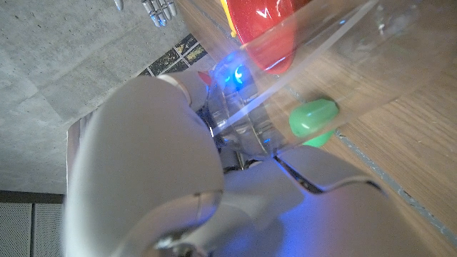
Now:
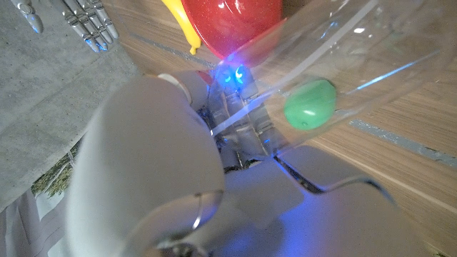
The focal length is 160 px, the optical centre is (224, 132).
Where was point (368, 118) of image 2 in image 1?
[362, 149]
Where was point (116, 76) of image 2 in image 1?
[166, 31]
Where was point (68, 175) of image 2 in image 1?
hidden
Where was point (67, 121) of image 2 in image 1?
[124, 63]
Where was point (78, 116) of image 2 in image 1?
[132, 61]
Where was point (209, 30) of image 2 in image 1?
[245, 29]
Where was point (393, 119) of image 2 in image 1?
[381, 158]
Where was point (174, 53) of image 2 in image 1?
[218, 27]
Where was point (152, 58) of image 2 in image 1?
[199, 23]
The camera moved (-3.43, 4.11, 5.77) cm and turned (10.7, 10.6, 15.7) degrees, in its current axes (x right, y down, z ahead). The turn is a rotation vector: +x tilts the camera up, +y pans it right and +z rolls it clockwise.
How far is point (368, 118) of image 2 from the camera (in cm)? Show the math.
In image 1: (362, 149)
Lens distortion: small
Without the rotation = (362, 149) rotated by (-10.7, -10.6, -15.7) degrees = (322, 145)
Disparity in x = 322 - 368 = -46 px
Pixels from centre = 322 - 224 = 98 px
Depth = (focal length * move right - pixels from centre * move ahead) / disparity = (160 * (-3.43) - 98 * 5.77) / (-46) = (-548.8 - 565.46) / (-46) = -1114.26 / (-46) = 24.2 cm
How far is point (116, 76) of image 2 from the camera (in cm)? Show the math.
In image 1: (166, 31)
Lens distortion: small, but non-square pixels can throw off triangulation
Estimated depth ≈ 83.5 cm
